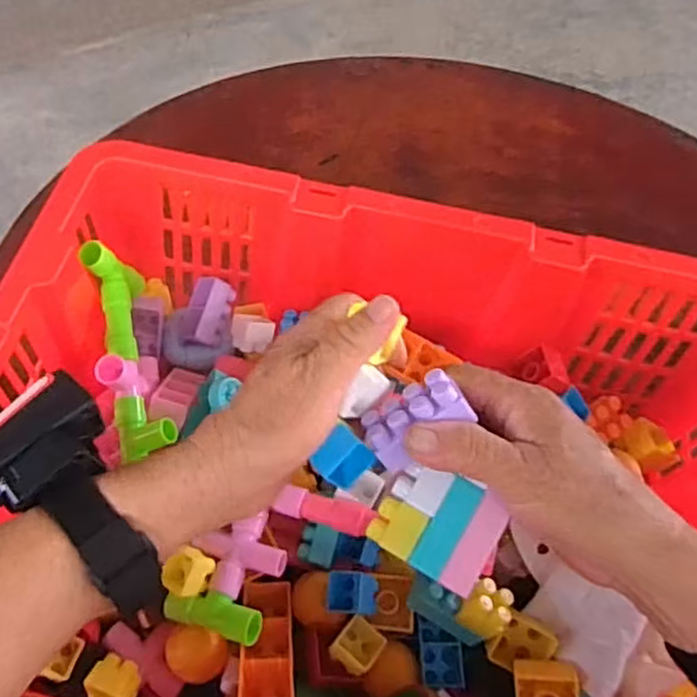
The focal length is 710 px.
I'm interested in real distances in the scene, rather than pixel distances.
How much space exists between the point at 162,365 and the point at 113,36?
135.8 cm

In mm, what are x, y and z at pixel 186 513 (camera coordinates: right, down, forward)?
(-69, 69, 291)

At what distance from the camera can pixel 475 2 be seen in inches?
70.48

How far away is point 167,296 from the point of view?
525mm

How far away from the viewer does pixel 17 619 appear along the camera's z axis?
0.249 meters

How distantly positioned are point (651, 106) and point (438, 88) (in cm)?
104.3

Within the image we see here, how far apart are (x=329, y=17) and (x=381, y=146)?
111.9 cm

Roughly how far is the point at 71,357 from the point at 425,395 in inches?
9.48

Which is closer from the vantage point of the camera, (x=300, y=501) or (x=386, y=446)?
(x=386, y=446)

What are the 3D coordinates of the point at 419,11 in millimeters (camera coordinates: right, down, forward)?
(155, -798, 1751)

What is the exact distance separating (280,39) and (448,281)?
133.9cm

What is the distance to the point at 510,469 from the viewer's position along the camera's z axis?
311mm

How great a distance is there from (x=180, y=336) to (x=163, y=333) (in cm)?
1.2

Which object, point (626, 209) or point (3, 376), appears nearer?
point (3, 376)

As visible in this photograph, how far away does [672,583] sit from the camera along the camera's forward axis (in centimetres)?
29.8

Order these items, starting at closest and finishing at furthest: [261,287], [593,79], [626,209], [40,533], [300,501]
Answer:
[40,533] → [300,501] → [261,287] → [626,209] → [593,79]

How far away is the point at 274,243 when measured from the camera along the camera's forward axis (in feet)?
1.612

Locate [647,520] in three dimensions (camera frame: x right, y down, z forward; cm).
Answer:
(11.8, 7.0, 30.2)

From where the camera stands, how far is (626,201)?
739 millimetres

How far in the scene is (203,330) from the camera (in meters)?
0.498

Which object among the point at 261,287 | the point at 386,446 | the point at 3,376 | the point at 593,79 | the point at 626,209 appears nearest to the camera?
the point at 386,446

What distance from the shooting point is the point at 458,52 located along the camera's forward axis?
5.581ft

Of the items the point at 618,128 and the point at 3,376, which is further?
the point at 618,128
